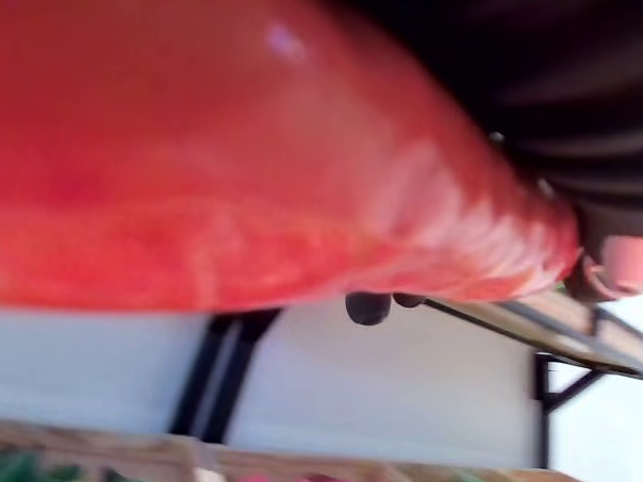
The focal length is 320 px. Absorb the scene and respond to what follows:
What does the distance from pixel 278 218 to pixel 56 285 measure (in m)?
0.034

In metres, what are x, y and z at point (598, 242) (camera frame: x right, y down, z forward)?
(0.095, 0.000, 0.109)

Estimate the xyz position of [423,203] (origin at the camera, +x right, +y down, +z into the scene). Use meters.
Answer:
(0.021, -0.008, 0.068)

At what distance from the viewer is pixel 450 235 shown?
7.6 cm

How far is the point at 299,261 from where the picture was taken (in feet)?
0.204

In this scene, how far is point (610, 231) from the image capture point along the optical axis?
0.104 meters

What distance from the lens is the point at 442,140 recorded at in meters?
0.066

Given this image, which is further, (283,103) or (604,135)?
(604,135)

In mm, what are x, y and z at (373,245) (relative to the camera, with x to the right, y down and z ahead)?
(11, 1, 67)

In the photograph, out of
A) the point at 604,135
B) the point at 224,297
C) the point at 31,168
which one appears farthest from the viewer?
the point at 604,135

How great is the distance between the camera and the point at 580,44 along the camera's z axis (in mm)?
73

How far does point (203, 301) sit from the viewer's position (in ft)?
0.194

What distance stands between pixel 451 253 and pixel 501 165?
0.085 ft

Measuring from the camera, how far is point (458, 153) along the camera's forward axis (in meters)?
0.069

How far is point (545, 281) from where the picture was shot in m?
0.108

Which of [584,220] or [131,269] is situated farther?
[584,220]

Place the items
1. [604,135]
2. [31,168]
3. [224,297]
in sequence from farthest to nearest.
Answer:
[604,135] → [224,297] → [31,168]

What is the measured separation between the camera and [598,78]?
7.7 centimetres

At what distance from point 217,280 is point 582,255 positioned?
128mm

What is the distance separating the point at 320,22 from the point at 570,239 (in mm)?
105

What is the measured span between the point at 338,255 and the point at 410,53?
0.040m

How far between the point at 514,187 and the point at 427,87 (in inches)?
1.56

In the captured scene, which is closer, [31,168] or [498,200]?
[31,168]
